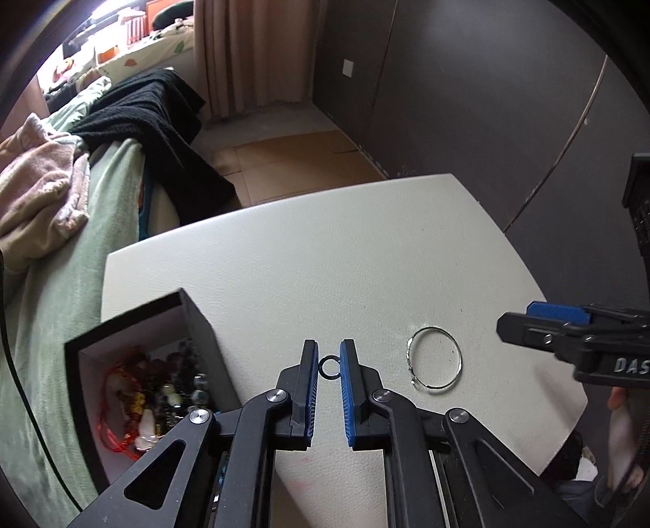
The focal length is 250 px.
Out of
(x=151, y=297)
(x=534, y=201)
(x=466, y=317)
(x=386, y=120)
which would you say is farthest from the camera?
(x=386, y=120)

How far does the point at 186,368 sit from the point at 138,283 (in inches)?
4.22

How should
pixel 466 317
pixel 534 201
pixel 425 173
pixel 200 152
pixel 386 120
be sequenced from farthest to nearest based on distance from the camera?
pixel 200 152
pixel 386 120
pixel 425 173
pixel 534 201
pixel 466 317

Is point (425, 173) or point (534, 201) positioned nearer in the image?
point (534, 201)

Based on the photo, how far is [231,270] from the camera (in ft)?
0.629

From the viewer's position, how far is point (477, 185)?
57.0 centimetres

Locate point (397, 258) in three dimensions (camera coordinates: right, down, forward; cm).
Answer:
(6.3, -2.1, 21.4)

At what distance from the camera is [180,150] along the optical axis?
498mm

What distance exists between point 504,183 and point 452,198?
40.1cm

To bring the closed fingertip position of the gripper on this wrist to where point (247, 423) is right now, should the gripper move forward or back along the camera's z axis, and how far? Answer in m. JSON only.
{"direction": "back", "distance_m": 0.068}

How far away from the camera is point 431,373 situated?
0.166 metres

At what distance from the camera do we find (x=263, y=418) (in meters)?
0.065

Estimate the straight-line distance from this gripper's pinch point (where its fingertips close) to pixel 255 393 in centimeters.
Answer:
6.3

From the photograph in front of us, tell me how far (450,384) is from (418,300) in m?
0.074

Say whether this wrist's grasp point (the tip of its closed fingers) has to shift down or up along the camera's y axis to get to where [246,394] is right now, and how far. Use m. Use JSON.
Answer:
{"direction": "down", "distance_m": 0.039}

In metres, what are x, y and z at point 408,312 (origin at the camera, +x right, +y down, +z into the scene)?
(0.065, 0.024, 0.189)

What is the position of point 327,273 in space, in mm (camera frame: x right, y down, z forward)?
(1, -7, 200)

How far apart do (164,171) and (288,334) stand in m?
0.550

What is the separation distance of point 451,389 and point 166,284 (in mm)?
243

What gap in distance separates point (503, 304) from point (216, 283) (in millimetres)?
263

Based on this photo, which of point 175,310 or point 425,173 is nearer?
point 175,310

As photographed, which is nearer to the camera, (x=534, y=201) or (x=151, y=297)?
(x=151, y=297)

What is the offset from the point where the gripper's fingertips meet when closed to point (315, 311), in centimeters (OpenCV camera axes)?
(-0.8, -1.3, 5.2)

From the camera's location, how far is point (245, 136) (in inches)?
41.87

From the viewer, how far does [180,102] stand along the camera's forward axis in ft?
2.039

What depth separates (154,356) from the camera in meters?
0.141

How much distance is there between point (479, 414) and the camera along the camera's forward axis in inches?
5.86
